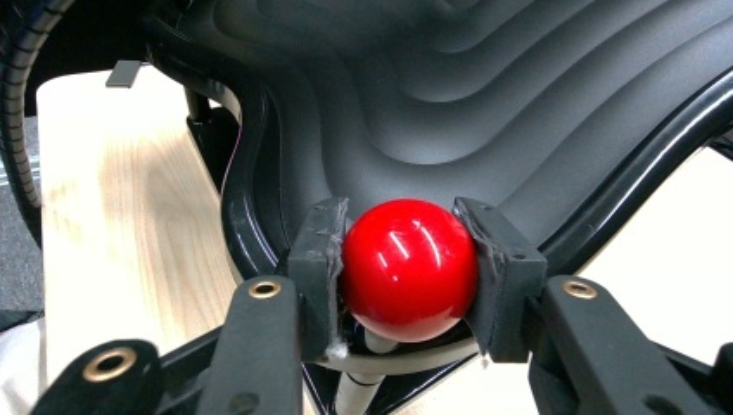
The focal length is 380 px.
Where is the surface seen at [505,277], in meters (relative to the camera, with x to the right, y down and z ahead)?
(0.026, 0.013, 0.071)

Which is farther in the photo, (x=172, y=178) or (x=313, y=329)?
(x=172, y=178)

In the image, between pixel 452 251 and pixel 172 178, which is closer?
pixel 452 251

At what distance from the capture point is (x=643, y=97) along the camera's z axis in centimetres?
14.5

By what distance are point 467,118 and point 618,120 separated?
0.189ft

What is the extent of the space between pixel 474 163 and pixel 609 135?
0.165 feet

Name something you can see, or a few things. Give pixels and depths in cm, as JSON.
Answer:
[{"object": "red ball", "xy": [410, 267], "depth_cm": 7.6}]

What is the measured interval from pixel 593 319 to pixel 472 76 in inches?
5.65

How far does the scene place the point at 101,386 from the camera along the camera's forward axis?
0.050m

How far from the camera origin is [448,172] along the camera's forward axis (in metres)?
0.156

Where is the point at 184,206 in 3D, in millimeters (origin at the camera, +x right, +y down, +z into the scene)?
(-127, 0, 261)

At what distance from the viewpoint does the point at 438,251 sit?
0.077 meters

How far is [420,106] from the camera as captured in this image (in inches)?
6.94

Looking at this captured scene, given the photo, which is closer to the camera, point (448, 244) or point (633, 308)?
point (448, 244)

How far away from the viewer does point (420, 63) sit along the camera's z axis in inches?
7.43

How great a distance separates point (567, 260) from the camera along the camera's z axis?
9.8 cm

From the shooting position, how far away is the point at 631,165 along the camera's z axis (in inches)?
5.00

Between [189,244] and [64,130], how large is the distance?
6.22 inches
